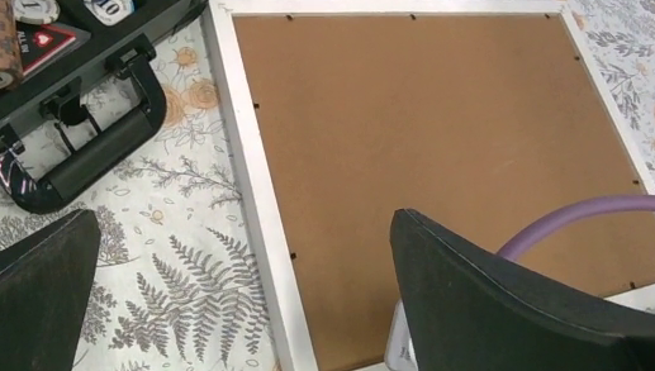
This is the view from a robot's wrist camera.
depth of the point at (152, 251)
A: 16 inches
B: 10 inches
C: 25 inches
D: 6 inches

A

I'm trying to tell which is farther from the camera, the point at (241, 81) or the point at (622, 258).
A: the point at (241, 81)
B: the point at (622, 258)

B

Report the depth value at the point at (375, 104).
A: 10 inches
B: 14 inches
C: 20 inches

C

